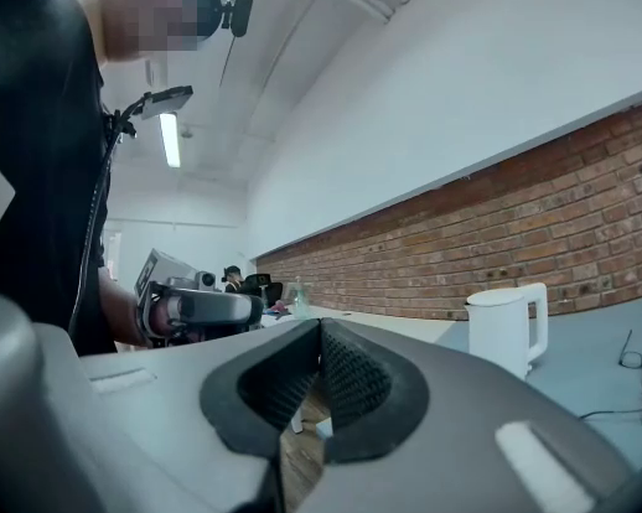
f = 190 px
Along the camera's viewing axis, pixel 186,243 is 2.81 m out.
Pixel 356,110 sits 1.03 m from the camera.
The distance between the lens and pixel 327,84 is 1.29 m.
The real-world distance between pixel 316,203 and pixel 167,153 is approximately 2.31 m.
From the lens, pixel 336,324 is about 0.10 m away.
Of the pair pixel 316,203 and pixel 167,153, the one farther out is pixel 167,153.
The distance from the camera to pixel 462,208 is 0.71 m.
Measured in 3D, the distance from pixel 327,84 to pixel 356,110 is 0.65 m.
